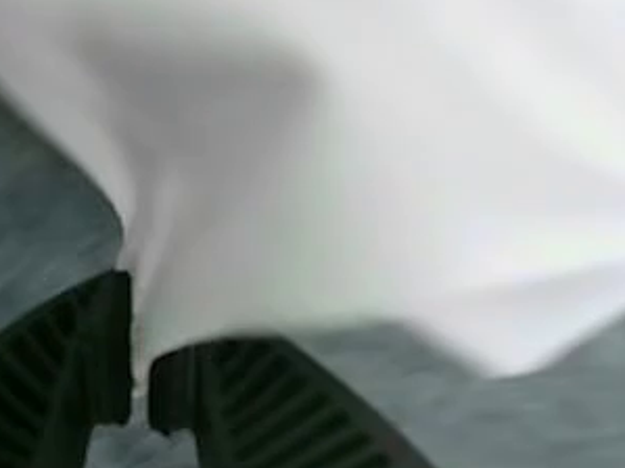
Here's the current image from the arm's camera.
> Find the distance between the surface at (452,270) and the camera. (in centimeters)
13.5 centimeters
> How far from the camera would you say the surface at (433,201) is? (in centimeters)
13.3 centimeters
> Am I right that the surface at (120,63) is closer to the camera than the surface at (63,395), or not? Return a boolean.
false
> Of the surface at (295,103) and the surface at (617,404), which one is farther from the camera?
the surface at (617,404)
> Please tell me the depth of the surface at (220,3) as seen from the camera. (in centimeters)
12.5 centimeters
